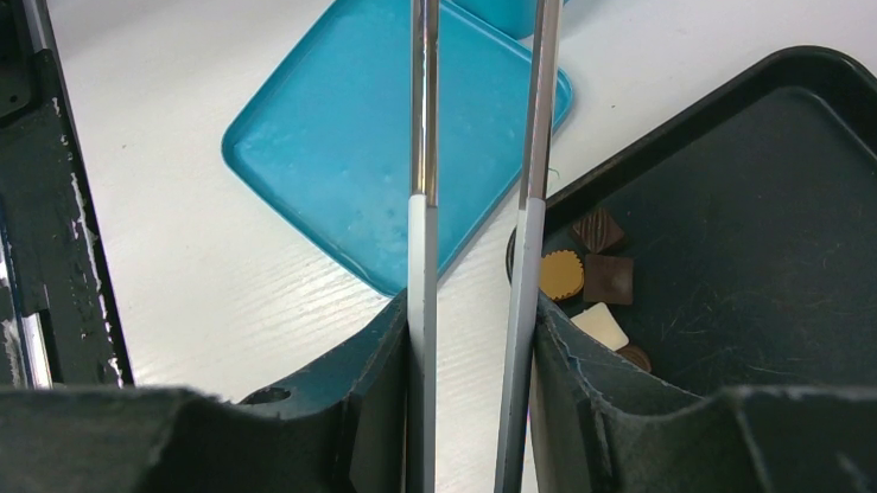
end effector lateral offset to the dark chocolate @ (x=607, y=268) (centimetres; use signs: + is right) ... 7.5
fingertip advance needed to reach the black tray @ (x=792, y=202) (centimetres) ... 12.8
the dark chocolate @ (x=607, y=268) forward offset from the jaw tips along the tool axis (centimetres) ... 9.0
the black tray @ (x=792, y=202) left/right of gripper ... right
